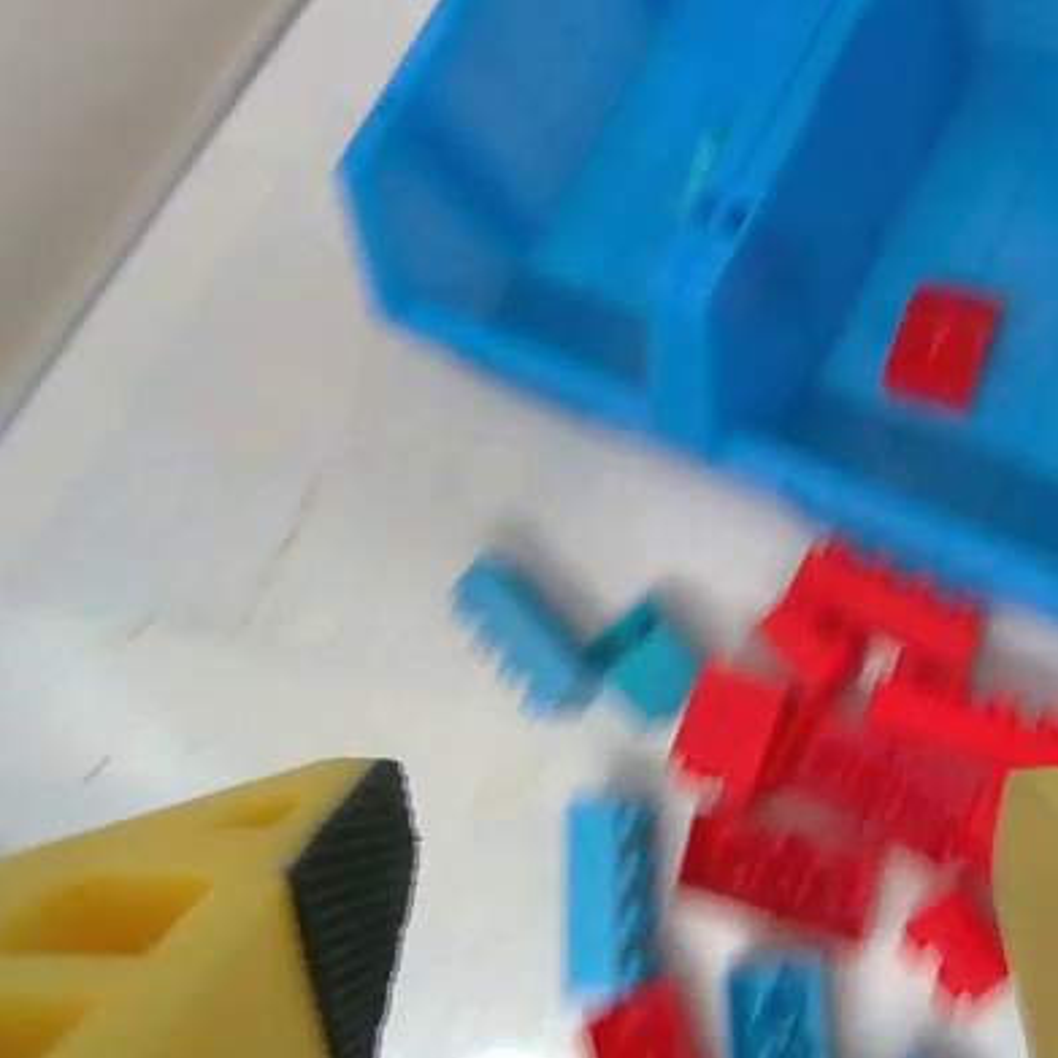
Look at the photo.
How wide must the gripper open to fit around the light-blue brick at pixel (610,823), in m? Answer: Around 0.032 meters, I'd say.
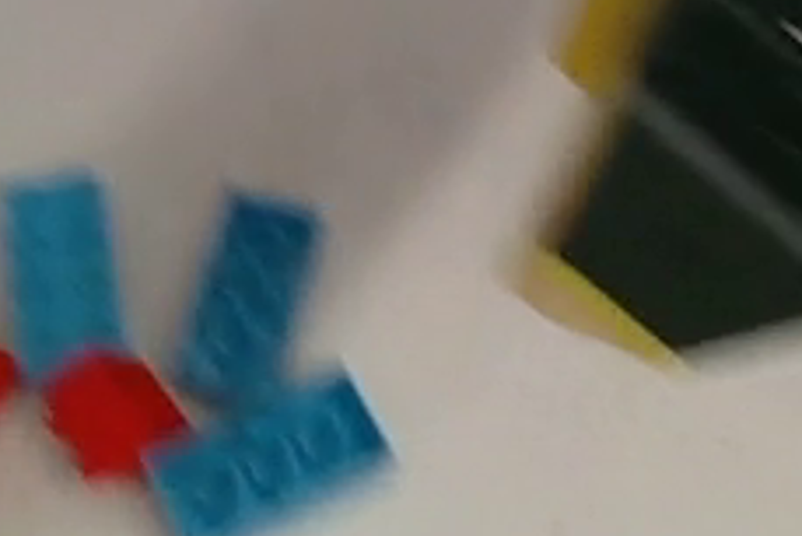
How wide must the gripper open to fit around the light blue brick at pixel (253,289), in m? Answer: Around 0.031 meters, I'd say.
